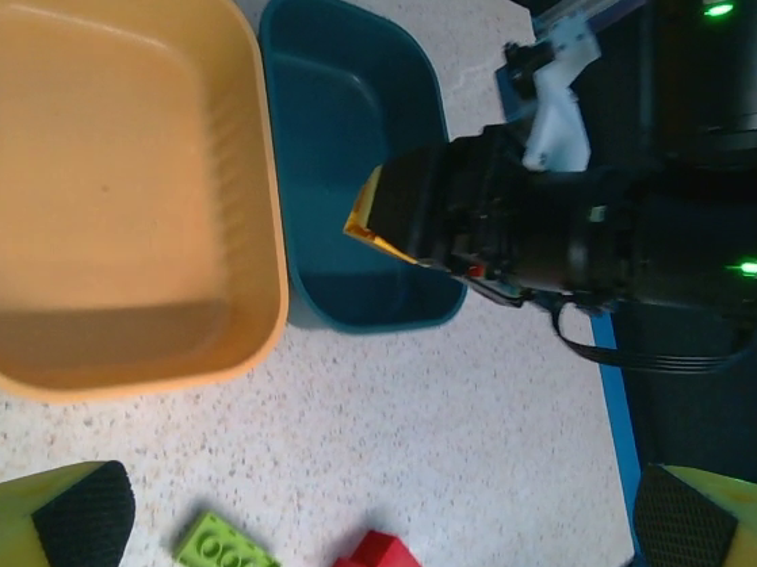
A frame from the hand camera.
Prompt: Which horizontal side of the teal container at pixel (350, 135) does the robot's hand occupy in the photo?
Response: right

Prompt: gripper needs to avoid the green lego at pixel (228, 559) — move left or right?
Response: right

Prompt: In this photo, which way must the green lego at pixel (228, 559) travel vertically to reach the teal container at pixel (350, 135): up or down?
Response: up

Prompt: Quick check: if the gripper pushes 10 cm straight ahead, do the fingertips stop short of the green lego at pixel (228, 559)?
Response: Yes.

